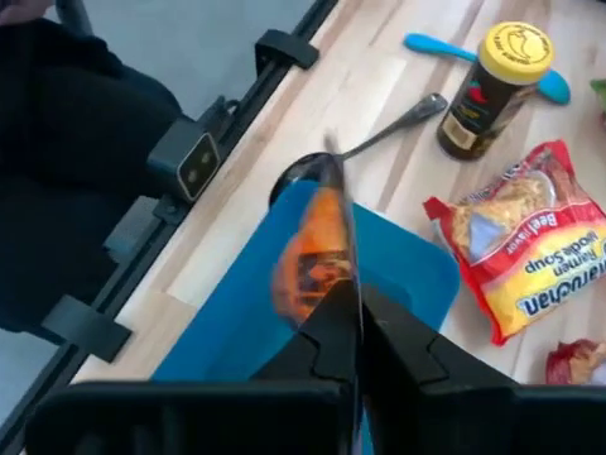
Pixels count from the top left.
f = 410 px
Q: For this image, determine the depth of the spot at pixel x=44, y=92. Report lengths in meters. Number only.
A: 0.586
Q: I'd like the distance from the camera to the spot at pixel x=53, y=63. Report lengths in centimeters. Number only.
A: 64.6
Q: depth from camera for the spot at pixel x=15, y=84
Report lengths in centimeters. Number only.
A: 54.2
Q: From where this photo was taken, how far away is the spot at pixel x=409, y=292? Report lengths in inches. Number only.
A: 11.7
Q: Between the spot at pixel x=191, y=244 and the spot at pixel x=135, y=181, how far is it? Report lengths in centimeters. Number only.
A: 37.3
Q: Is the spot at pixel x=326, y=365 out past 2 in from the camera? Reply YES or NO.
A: YES
